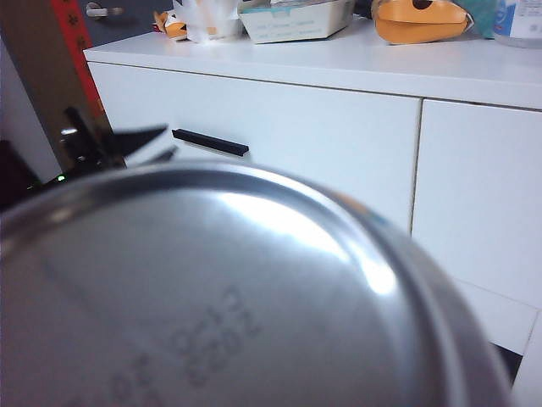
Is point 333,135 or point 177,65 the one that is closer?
point 333,135

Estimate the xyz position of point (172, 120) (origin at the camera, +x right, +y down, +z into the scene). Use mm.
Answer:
(-161, -127, 602)

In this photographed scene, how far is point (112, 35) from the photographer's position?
125.5 centimetres

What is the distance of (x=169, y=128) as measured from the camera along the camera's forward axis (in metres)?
0.61

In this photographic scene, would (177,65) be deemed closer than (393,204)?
No

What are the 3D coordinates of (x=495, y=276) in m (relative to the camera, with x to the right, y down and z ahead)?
(0.212, 0.072, 0.374)

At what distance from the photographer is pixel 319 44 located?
475 millimetres

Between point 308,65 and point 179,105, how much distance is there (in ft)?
0.81

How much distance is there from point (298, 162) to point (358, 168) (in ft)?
0.27

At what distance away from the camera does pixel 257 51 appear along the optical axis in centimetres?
48.6

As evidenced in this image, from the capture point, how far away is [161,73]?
55.6 cm

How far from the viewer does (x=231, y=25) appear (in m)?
0.55

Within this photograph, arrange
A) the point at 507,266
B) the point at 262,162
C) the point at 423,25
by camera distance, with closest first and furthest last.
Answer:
1. the point at 507,266
2. the point at 423,25
3. the point at 262,162

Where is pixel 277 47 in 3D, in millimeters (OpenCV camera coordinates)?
(2, -194, 486)

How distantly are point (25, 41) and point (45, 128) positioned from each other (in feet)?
1.14

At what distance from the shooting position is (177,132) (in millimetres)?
587

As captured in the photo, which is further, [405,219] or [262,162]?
[262,162]

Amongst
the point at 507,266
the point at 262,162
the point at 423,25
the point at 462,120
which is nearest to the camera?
the point at 462,120

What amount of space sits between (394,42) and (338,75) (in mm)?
93

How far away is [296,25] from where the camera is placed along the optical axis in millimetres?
482

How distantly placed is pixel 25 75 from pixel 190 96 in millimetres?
1375

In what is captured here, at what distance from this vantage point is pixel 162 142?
2.119 feet

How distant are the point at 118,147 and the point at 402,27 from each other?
33.1 cm
